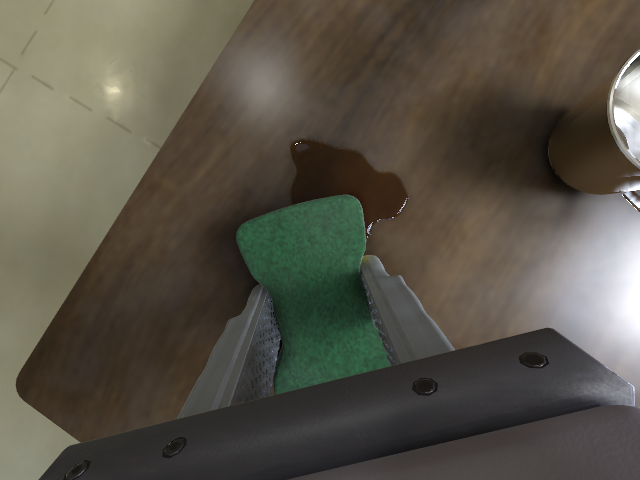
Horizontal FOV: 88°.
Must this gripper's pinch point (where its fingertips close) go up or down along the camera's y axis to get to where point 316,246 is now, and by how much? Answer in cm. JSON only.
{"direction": "up", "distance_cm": 2.4}

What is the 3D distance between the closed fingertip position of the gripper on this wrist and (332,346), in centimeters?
3.5

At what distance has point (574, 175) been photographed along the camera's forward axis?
169mm

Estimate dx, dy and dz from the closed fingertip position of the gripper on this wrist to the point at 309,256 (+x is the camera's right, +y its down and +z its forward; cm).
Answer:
(-0.5, -1.9, -2.3)

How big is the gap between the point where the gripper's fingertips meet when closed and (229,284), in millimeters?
55

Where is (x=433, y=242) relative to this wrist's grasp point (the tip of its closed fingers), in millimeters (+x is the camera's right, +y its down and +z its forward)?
(65, -26, 6)

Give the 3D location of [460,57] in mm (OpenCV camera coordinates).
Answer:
(82, -107, 194)

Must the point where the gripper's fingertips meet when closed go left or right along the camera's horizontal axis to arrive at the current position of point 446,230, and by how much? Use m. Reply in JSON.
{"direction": "right", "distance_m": 0.073}

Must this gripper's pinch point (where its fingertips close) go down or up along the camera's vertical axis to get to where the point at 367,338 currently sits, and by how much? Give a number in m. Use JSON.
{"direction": "down", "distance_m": 0.020}

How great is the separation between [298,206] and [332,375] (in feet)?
0.271

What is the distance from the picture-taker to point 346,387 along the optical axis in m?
0.069

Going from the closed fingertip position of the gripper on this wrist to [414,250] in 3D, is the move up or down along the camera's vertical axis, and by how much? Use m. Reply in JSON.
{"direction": "up", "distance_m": 0.021}

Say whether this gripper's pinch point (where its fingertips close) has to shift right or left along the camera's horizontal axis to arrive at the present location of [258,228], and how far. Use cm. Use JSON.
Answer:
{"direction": "left", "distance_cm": 3.0}

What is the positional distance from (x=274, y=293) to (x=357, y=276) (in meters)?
0.042

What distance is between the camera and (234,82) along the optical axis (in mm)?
203

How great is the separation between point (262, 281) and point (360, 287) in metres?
0.048

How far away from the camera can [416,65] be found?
196 millimetres

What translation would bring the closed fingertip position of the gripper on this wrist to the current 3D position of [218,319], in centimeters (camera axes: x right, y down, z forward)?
(-5.9, 2.0, 1.1)

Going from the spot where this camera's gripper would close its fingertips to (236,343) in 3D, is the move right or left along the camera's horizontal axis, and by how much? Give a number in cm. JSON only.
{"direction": "left", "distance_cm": 3.0}

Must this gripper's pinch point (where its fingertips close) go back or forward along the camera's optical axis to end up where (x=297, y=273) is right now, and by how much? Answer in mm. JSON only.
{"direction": "back", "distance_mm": 23}
